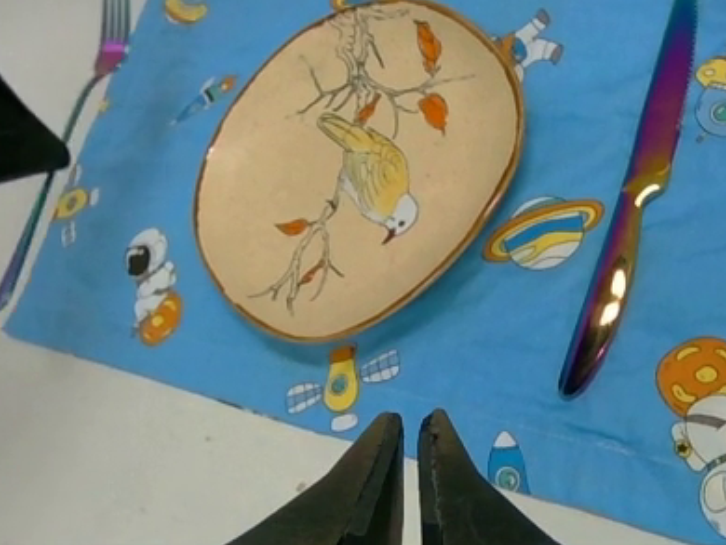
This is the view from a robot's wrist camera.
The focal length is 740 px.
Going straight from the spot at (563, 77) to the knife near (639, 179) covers 7.4cm.
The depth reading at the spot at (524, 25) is 39.6cm.
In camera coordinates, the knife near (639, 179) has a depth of 32.9cm.
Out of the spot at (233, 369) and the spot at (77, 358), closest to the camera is the spot at (233, 369).
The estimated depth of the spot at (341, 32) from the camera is 44.3cm.
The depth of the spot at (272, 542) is 8.4cm.
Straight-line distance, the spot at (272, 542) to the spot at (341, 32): 39.8cm.
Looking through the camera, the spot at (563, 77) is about 37.0cm away.
